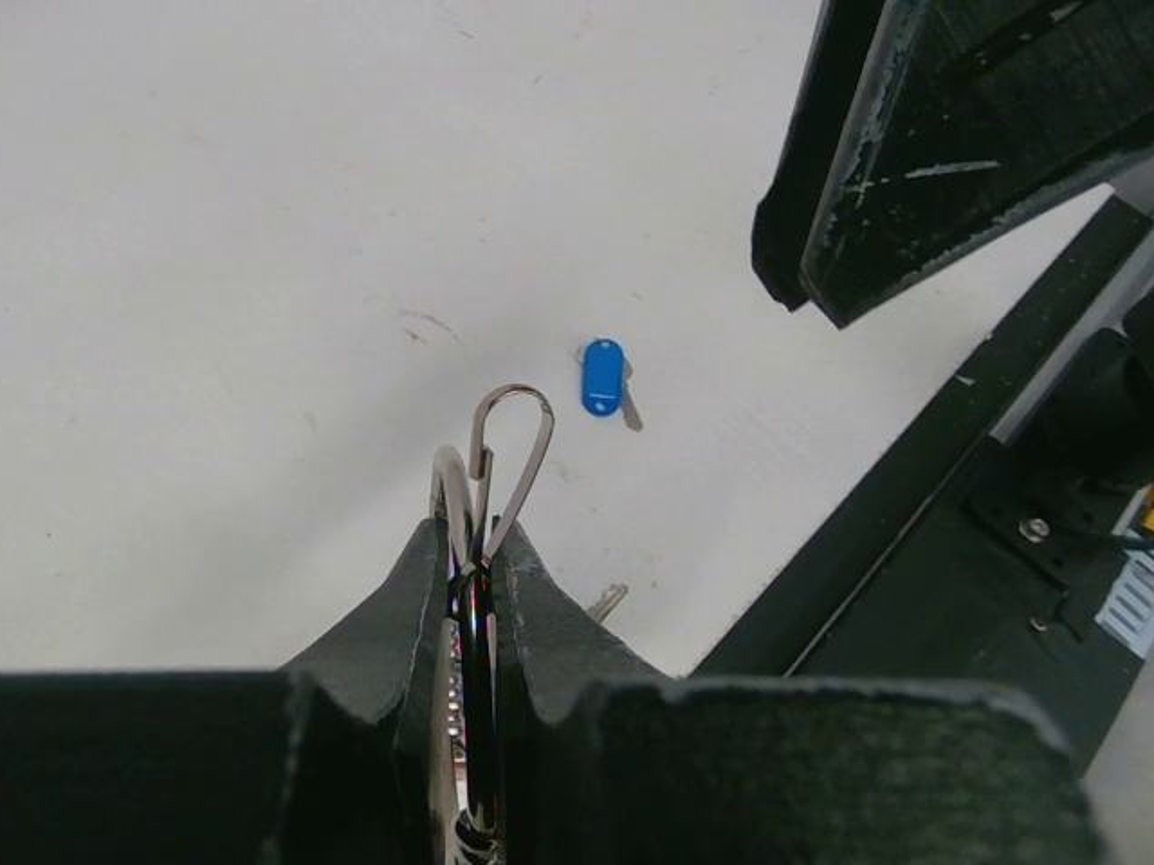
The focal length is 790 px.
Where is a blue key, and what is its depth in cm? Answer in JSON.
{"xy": [603, 352], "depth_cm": 45.0}
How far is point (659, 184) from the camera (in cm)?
52.9
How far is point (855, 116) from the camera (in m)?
0.119
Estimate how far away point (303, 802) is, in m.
0.033
